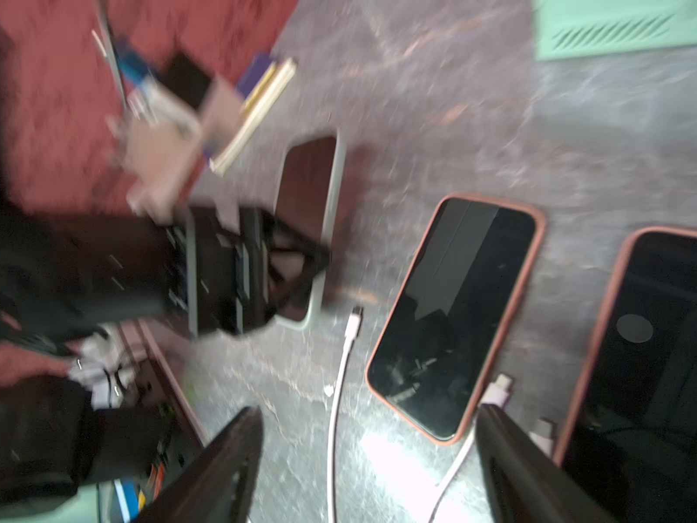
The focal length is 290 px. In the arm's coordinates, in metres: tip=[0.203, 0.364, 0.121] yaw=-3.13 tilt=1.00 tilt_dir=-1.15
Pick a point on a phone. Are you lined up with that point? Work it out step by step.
Phone: at (447, 325)
Spot straight below the gripper: (457, 413)
Error right in the picture: about 0.000 m
Error up in the picture: about 0.049 m
Picture right, in the arm's axes = (cos(yaw), sin(yaw)) = (cos(-3.13), sin(-3.13)) = (-1.000, -0.012)
Picture up, in the arm's axes = (-sin(yaw), cos(yaw)) = (0.012, -1.000)
Move = error right * picture right + error up * picture up = 0.000 * (-1.000, -0.012) + 0.049 * (0.012, -1.000) = (0.001, -0.049) m
Target = tip + move = (0.203, 0.364) + (0.001, -0.049) = (0.204, 0.315) m
Length of the move = sqrt(0.001^2 + (-0.049)^2) = 0.049 m
Lined up (within 0.02 m)? 0.049 >= 0.02, so no
